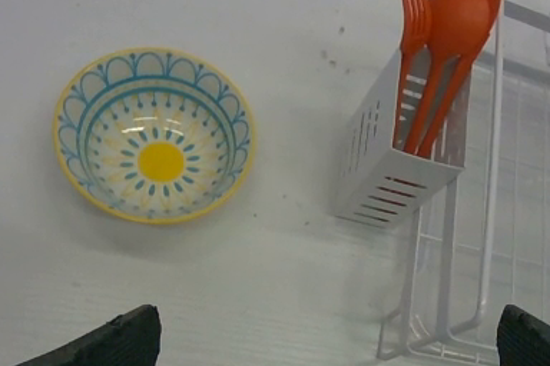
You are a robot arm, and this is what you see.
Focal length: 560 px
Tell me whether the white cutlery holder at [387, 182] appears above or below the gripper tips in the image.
Above.
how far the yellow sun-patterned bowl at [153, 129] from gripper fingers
29.3 cm.
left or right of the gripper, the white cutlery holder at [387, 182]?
Right.
